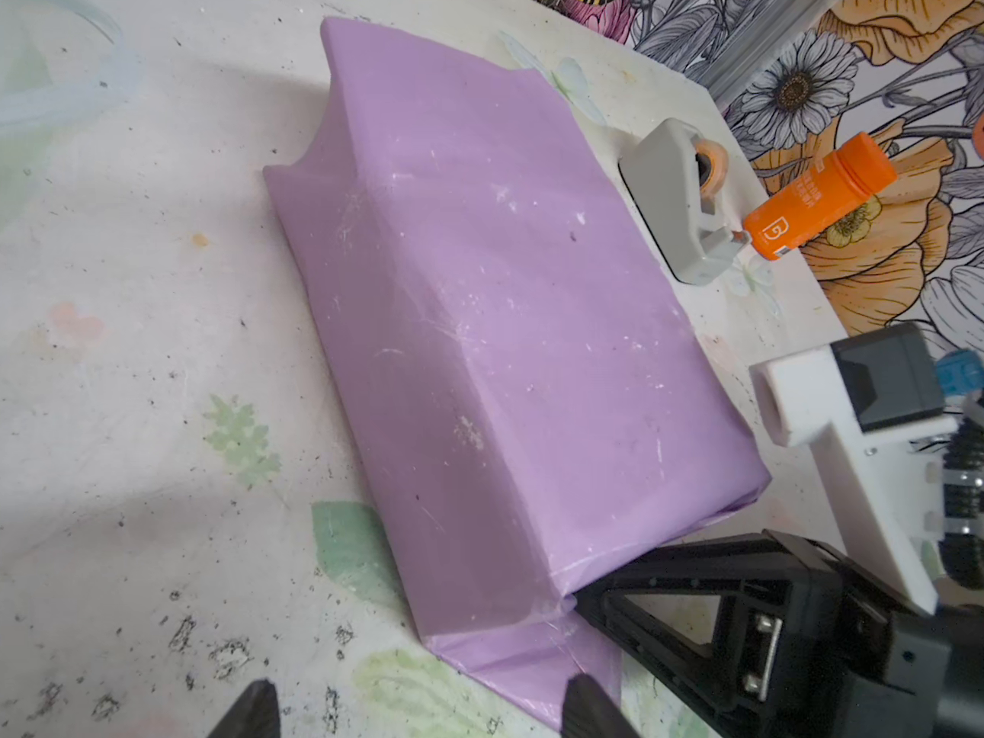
Would the lilac paper make it through a 7 centimetres-wide passage?
No
Quick one: depth of the lilac paper in centimetres? Answer in a sentence.
Along the camera's viewing axis, the lilac paper is 15.5 centimetres out.
What's the z-distance of the orange bottle from the camera in centimetres? Answer in a sentence.
Looking through the camera, the orange bottle is about 45.2 centimetres away.
